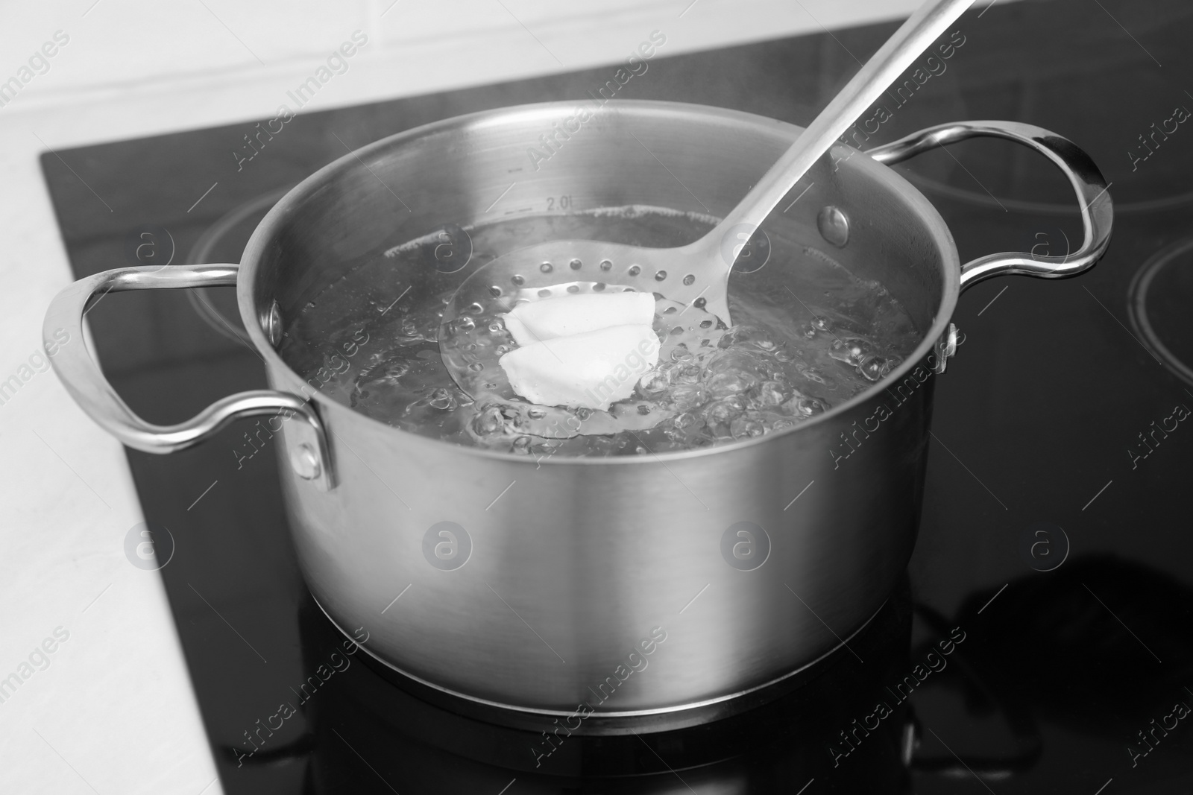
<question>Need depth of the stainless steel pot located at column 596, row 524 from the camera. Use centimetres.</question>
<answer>The stainless steel pot located at column 596, row 524 sits about 47 centimetres away.</answer>
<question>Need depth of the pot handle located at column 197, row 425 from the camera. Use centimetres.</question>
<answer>The pot handle located at column 197, row 425 sits about 47 centimetres away.</answer>
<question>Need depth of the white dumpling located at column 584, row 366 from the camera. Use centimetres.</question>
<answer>The white dumpling located at column 584, row 366 sits about 57 centimetres away.</answer>
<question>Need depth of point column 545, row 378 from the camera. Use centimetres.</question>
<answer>Point column 545, row 378 sits about 57 centimetres away.</answer>
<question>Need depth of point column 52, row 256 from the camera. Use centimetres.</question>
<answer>Point column 52, row 256 sits about 73 centimetres away.</answer>
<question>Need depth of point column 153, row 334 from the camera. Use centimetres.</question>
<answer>Point column 153, row 334 sits about 68 centimetres away.</answer>
